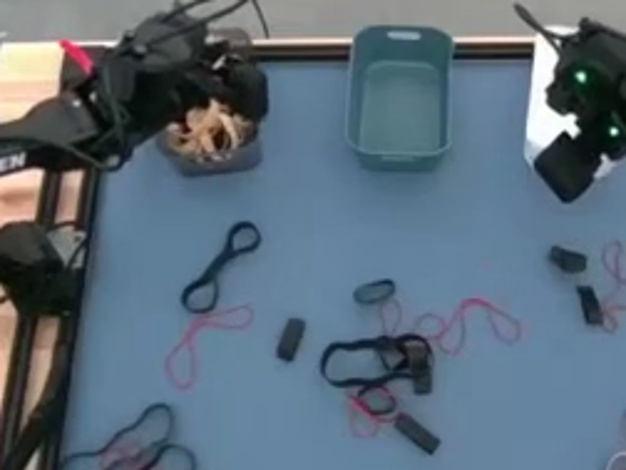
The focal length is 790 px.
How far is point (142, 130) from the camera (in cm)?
84.4
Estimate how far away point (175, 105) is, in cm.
87.0
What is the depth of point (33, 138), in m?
0.768
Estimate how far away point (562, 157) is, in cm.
84.4
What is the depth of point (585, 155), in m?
0.861
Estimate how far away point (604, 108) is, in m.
0.825
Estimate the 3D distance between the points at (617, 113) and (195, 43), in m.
0.459
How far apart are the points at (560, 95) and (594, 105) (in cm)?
4.0
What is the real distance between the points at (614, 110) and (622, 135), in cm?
2.8
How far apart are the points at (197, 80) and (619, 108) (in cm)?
46.3
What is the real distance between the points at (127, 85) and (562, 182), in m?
0.460
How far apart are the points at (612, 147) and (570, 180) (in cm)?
6.3
